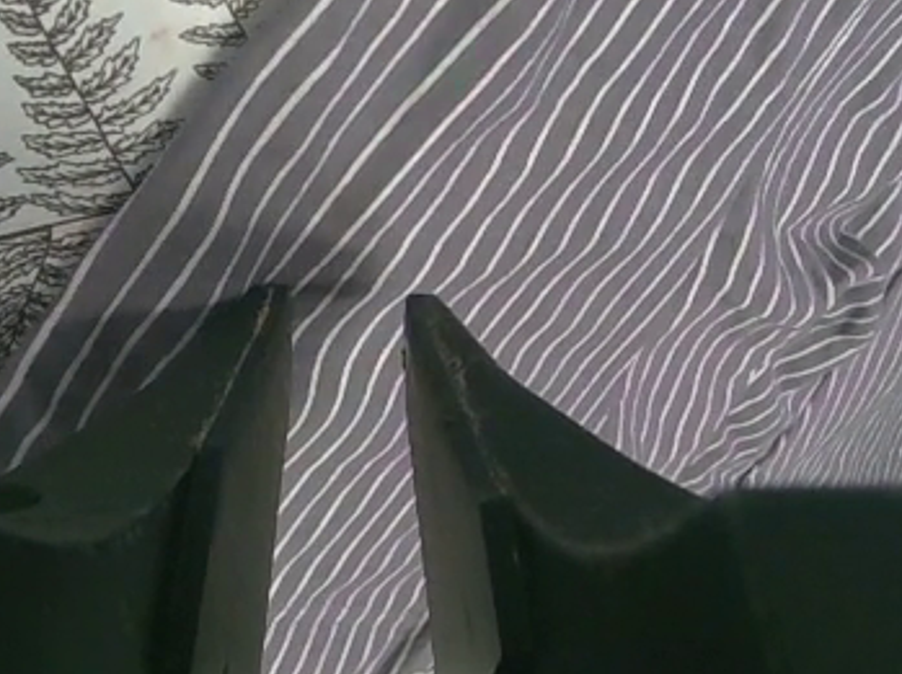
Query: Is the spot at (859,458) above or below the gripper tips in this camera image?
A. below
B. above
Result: A
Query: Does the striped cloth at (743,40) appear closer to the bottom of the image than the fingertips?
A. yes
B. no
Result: B
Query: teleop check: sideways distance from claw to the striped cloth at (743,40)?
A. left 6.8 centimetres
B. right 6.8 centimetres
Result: B
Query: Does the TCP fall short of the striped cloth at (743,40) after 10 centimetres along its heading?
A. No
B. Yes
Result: A
